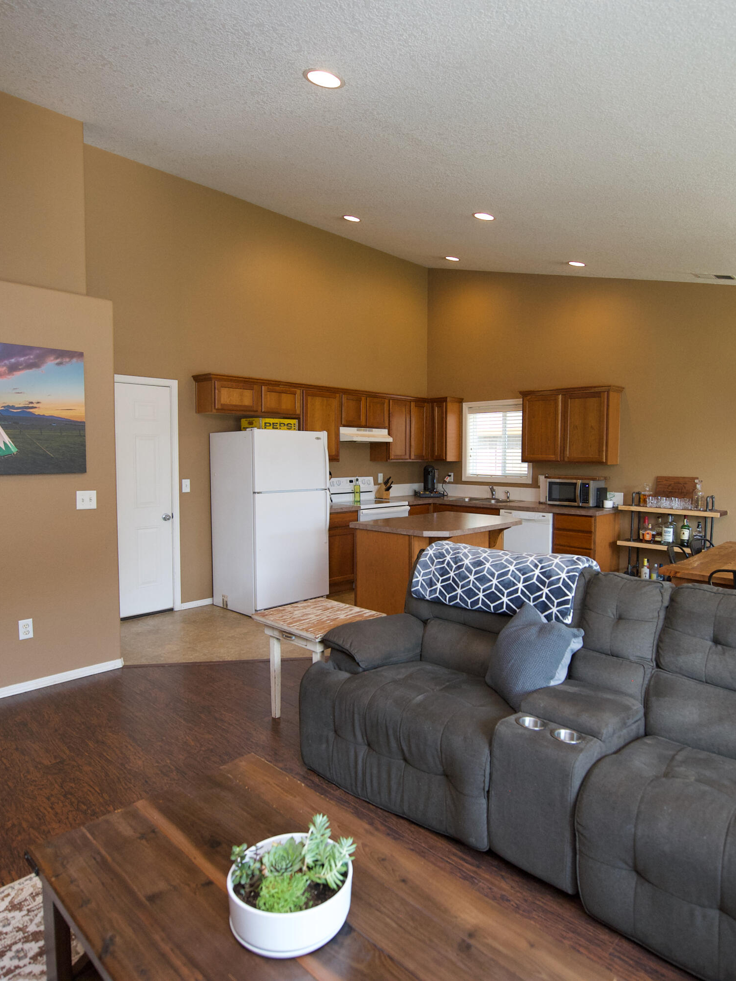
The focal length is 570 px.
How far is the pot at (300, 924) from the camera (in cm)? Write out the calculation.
Endpoints: (225, 885), (352, 885)
Real size ≈ 27.7 cm
Size in the image = 352 - 225 = 127 px
Depth = focal length * real size / size in the image = 570 * 27.7 / 127 = 124.3 cm
